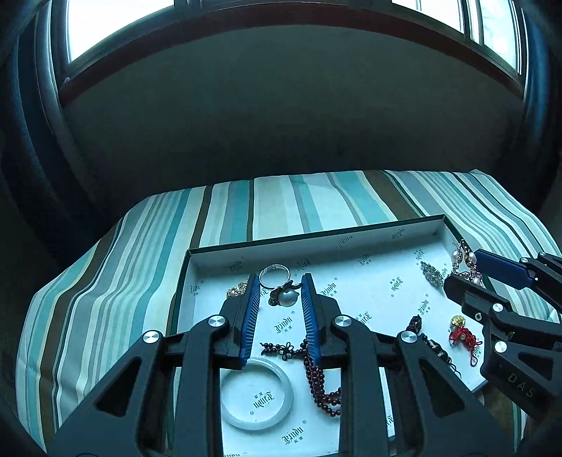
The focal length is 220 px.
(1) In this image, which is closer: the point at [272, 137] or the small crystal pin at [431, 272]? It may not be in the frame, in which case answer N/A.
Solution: The small crystal pin at [431, 272].
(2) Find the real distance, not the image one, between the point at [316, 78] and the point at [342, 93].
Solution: 8.7 cm.
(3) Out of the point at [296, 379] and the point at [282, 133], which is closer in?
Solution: The point at [296, 379].
